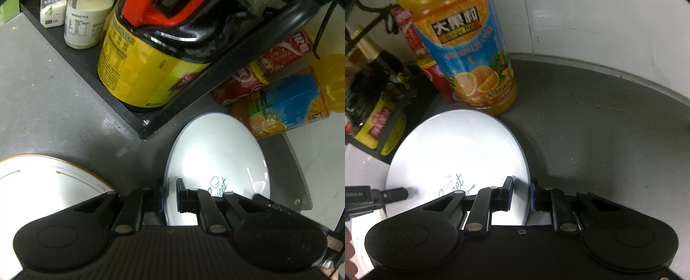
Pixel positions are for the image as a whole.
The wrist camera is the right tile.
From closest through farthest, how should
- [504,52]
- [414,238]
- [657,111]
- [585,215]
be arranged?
[414,238]
[585,215]
[504,52]
[657,111]

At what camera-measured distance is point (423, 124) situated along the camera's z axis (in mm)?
187

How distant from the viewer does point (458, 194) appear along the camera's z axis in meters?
0.086

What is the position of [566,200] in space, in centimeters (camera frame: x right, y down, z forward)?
(2.3, 3.1, 8.0)

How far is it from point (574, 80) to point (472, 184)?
0.601 feet

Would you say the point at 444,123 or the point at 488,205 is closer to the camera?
the point at 488,205

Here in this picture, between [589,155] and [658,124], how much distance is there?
0.131m

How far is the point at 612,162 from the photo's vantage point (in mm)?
169

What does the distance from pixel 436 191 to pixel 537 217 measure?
0.122m

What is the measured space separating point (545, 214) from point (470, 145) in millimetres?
110

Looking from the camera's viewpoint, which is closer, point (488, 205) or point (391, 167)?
point (488, 205)

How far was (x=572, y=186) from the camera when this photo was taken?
0.167 m

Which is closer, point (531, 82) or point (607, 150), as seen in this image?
point (607, 150)

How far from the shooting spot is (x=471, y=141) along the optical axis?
0.565 ft

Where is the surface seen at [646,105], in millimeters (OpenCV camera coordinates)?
(177, -54, 174)

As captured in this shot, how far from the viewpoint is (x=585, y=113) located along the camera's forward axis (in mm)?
201

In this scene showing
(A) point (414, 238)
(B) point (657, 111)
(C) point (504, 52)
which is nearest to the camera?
(A) point (414, 238)

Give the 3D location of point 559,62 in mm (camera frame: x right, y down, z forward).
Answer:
(47, -104, 185)

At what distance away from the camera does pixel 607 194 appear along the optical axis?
0.156m

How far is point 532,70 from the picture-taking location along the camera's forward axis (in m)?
0.209

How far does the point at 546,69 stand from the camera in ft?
0.652

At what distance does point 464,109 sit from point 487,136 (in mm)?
40

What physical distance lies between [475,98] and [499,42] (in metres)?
0.069
